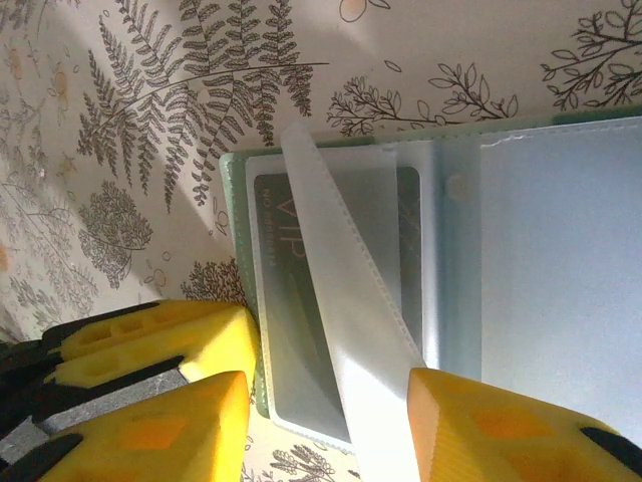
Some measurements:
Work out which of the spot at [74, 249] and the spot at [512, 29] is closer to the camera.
The nearer one is the spot at [512, 29].
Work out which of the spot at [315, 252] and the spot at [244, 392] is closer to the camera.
The nearer one is the spot at [244, 392].
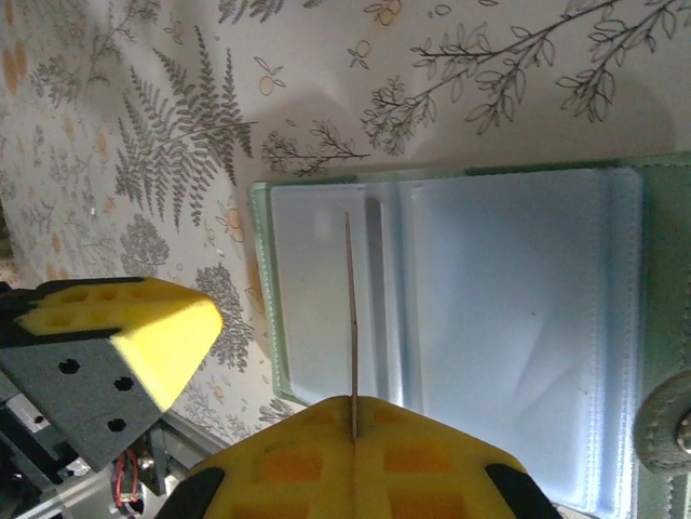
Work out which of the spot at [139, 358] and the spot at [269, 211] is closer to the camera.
The nearer one is the spot at [139, 358].
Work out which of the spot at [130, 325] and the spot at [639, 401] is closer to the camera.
The nearer one is the spot at [639, 401].
